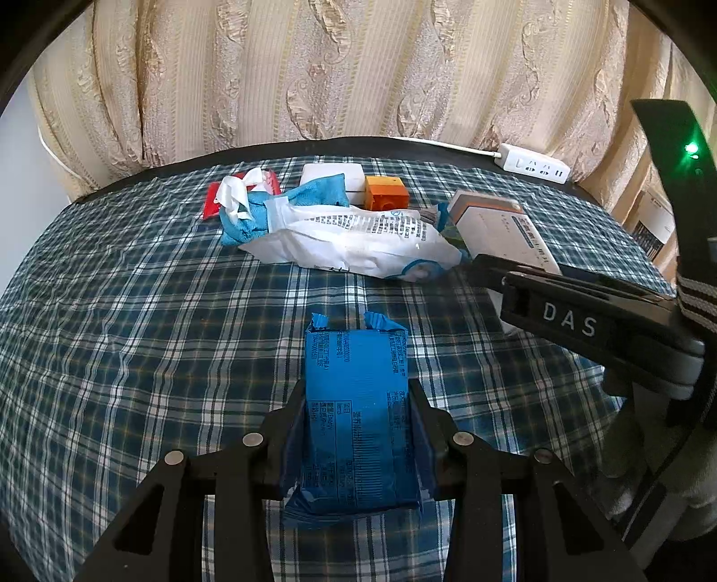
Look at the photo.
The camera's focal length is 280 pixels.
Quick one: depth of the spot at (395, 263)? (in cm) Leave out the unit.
15.7

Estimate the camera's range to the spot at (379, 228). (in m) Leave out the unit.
0.154

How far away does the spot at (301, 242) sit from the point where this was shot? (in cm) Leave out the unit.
15.1

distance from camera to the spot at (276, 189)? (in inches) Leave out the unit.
9.2

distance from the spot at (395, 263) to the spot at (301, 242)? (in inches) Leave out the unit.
2.2

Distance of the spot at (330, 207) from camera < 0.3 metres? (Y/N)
Y

